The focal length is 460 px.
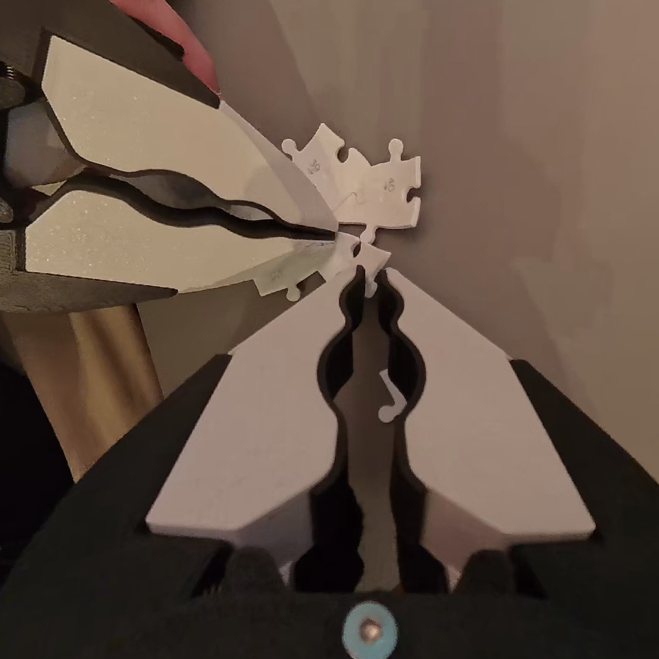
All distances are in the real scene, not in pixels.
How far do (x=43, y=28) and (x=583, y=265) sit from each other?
15.0cm

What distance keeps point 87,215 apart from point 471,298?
0.115 metres

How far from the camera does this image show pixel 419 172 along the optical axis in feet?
0.498

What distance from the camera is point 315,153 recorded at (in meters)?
0.179

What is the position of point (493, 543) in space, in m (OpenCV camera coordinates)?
(0.023, 0.029, 0.062)

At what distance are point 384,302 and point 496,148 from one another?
64mm

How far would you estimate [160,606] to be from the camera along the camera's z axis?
0.058 metres

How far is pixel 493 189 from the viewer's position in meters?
0.139

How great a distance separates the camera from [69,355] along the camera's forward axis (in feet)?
0.967

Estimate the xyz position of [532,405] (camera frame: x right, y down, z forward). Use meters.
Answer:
(0.038, 0.014, 0.081)

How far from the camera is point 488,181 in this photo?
0.461ft

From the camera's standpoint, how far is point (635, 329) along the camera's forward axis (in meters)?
0.116

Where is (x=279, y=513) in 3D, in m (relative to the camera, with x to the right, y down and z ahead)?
(-0.006, 0.026, 0.068)

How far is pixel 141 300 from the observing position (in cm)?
15.0

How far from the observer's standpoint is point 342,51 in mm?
174
